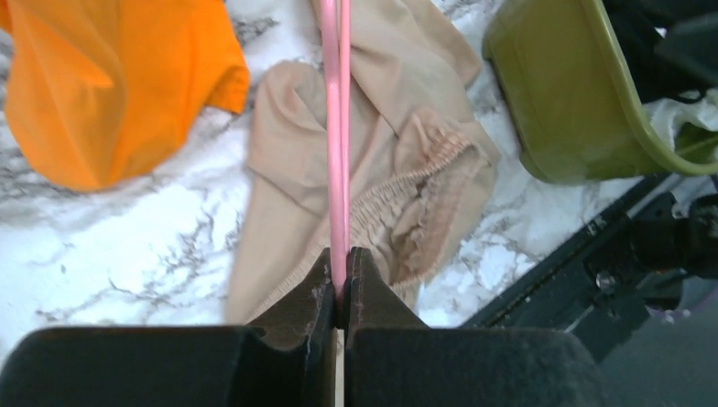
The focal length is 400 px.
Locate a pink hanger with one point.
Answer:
[334, 119]

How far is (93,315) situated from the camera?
32.4cm

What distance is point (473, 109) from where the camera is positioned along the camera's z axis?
0.48 meters

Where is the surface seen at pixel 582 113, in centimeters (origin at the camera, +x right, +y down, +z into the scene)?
(21.6, -8.7, 37.5)

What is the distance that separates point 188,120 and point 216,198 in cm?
7.3

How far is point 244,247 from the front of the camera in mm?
360

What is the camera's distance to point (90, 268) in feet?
1.08

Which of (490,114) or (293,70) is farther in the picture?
(490,114)

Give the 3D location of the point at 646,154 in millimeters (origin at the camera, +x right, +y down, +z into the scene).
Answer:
(253, -43, 340)

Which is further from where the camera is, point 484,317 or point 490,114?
point 490,114

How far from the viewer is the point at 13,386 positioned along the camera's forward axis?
0.03m

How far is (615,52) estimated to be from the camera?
0.33 m

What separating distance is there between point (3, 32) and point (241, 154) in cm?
21.5

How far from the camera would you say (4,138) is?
0.33 meters

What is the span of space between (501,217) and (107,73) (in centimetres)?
40.5

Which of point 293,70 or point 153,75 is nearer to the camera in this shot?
point 153,75

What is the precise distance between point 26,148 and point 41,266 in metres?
0.10

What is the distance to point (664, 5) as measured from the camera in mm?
226
